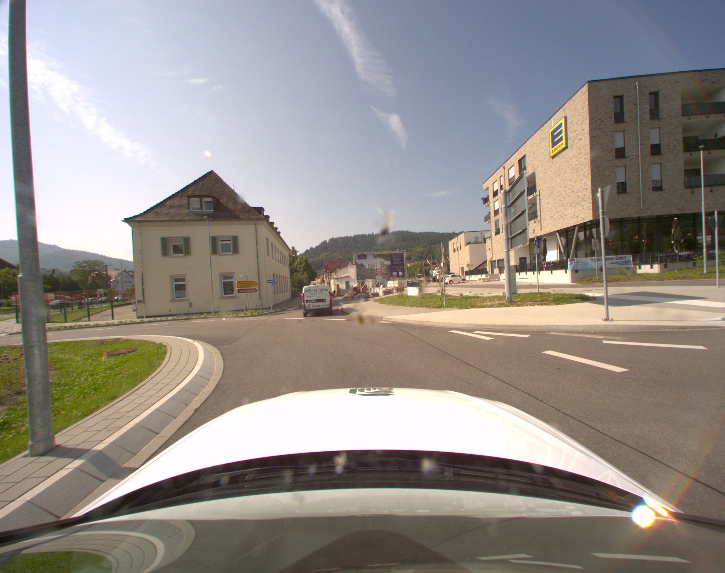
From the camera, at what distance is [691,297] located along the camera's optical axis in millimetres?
10150

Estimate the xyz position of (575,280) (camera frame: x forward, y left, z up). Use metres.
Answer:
(22.63, -17.35, 0.39)

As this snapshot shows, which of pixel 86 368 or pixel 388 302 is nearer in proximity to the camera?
pixel 86 368

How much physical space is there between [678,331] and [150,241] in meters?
32.9

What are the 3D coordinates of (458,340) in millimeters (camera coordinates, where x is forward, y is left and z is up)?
(7077, -2358, -1439)

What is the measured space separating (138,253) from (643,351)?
3240 centimetres

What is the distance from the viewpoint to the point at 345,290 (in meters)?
61.7

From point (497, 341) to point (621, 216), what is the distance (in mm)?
26910

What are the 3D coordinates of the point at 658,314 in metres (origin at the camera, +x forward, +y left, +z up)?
(8.35, -8.94, -0.89)

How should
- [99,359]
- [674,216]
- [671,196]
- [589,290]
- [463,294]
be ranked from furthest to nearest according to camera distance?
[674,216], [671,196], [463,294], [589,290], [99,359]

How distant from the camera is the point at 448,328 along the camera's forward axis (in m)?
8.86

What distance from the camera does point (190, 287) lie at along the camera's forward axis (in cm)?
2511

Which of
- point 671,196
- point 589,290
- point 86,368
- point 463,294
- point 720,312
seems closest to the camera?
point 86,368

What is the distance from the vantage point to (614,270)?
2239 centimetres

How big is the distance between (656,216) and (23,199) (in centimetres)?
3846

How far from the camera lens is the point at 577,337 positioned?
6596 millimetres

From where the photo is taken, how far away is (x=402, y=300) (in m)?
18.0

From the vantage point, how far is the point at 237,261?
25.8 m

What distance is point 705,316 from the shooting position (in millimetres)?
7797

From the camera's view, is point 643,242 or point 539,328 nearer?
point 539,328

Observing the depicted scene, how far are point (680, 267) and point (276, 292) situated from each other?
36.1 metres

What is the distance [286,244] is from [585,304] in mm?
38876

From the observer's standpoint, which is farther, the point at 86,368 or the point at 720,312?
the point at 720,312
